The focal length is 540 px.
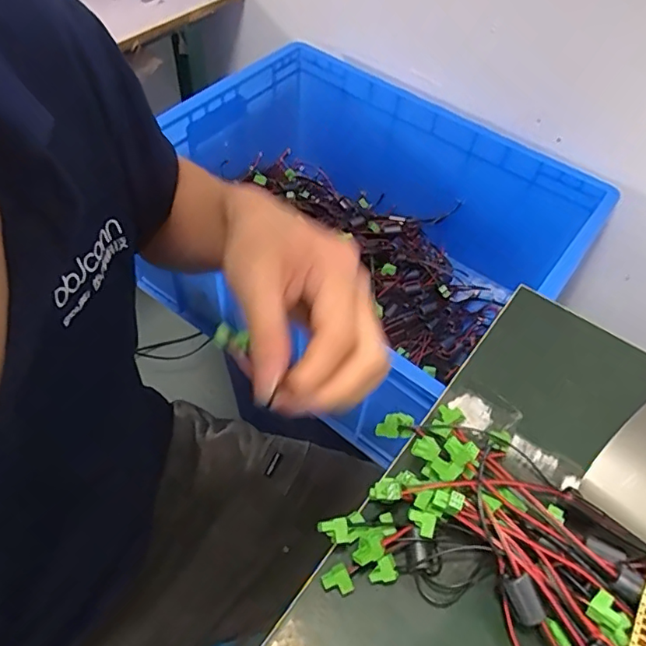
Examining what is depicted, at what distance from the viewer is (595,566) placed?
1.166 ft

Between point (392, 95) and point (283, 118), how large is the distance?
7.84 inches

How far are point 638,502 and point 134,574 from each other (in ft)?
1.388

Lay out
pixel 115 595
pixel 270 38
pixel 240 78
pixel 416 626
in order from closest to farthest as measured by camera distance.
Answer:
pixel 416 626 → pixel 115 595 → pixel 240 78 → pixel 270 38

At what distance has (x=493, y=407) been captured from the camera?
1.502 ft

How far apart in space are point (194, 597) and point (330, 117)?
70.0 cm

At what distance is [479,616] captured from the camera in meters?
0.365

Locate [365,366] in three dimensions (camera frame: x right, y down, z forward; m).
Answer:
(0.022, 0.023, 0.284)

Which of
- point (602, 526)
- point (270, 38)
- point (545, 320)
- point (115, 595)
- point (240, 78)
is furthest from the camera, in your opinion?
point (270, 38)

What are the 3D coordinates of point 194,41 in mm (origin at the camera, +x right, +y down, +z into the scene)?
(-219, -478, 918)

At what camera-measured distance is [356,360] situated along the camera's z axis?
0.923ft

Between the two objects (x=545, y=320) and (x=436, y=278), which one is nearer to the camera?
(x=545, y=320)

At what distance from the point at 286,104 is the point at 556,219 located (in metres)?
0.459

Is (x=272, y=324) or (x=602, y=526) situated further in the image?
(x=602, y=526)

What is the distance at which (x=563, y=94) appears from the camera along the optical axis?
895mm

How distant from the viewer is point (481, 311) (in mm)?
839

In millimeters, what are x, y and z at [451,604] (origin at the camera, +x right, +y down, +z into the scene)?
(87, 191, 367)

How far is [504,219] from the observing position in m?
0.784

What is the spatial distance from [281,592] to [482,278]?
55.0 centimetres

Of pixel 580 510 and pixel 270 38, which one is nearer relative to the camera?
pixel 580 510

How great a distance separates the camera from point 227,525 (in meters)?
0.545

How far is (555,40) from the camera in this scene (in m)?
0.876

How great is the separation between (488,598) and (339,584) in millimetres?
105
